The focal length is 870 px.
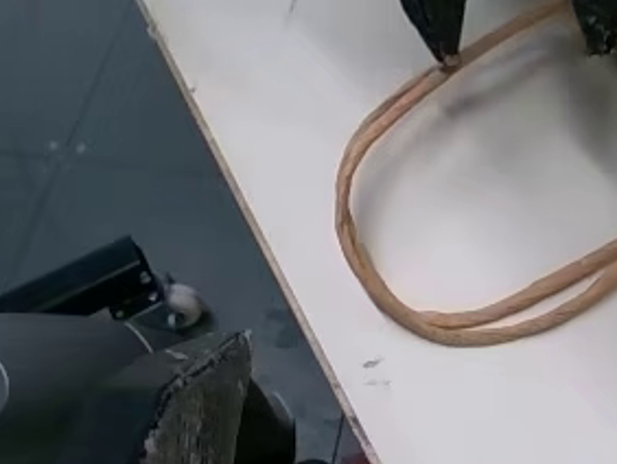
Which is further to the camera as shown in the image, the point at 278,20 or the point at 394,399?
the point at 278,20

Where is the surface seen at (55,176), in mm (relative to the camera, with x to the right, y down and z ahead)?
(-340, -74, 1233)

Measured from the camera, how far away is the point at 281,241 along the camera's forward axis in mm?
236

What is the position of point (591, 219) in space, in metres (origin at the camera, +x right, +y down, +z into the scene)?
(0.074, -0.003, 0.221)

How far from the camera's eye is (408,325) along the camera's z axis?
0.215 metres

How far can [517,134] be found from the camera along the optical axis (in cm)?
24.0

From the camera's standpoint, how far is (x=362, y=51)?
26.9cm

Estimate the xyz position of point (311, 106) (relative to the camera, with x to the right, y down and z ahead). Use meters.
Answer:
(0.002, -0.037, 0.260)

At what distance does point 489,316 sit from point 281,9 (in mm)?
130

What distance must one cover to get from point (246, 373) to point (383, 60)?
174 millimetres

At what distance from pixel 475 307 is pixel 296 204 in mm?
59

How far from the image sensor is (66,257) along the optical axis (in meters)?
1.150

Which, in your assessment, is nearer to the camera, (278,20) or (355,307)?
(355,307)

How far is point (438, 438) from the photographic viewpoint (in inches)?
7.88

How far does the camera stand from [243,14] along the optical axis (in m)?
0.289

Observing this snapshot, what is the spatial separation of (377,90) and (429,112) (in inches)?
0.71

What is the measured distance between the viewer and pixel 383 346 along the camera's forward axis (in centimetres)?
21.5

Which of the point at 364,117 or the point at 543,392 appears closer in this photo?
the point at 543,392

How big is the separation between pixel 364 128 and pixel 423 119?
0.018m

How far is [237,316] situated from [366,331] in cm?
85.0

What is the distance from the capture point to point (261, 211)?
24.2 centimetres
